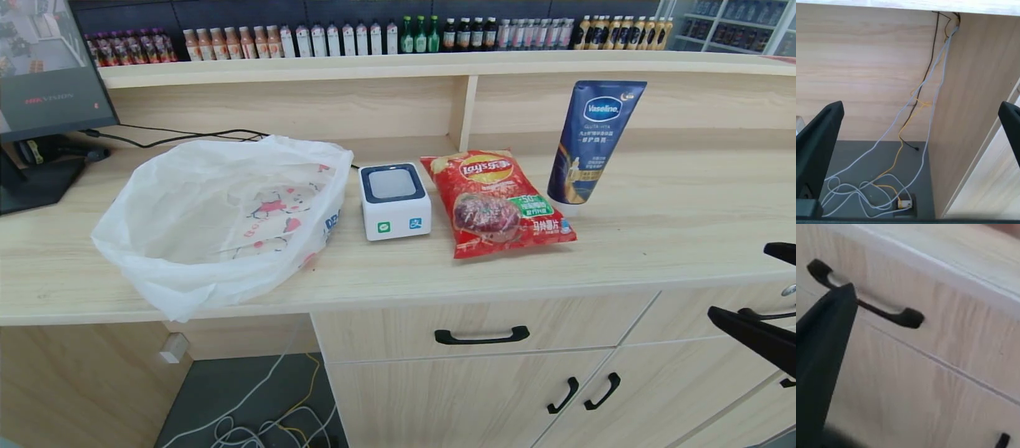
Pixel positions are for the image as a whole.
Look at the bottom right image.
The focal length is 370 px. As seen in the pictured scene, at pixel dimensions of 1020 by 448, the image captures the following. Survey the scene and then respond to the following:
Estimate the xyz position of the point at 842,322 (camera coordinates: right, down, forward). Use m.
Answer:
(-0.018, -0.004, 0.114)

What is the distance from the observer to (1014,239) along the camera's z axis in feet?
0.99

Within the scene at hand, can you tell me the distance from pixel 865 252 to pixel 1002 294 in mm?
132

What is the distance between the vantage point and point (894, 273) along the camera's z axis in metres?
0.34

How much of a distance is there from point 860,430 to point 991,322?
2.552ft

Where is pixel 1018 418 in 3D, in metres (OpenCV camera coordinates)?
(0.134, 0.100, 0.440)

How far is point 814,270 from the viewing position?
39.2 cm

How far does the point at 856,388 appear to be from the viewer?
0.75 m

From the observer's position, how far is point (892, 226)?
314mm

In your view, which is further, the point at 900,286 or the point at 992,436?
the point at 992,436

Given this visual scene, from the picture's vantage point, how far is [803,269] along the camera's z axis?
1.435ft

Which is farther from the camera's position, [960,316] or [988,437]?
[988,437]

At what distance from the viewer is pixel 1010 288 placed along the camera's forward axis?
0.910 feet

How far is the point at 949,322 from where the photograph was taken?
34.9cm

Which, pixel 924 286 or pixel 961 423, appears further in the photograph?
pixel 961 423

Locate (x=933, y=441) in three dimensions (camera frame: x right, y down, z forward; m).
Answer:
(0.054, 0.207, 0.744)

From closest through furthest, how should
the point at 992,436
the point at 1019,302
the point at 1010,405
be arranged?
the point at 1019,302 < the point at 1010,405 < the point at 992,436

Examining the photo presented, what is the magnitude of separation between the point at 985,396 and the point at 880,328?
14.8cm

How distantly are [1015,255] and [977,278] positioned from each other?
42mm

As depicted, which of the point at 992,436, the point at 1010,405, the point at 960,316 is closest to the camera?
the point at 960,316

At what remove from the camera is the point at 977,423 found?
529 millimetres

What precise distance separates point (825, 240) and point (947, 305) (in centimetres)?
13.0

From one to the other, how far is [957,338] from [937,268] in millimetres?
93
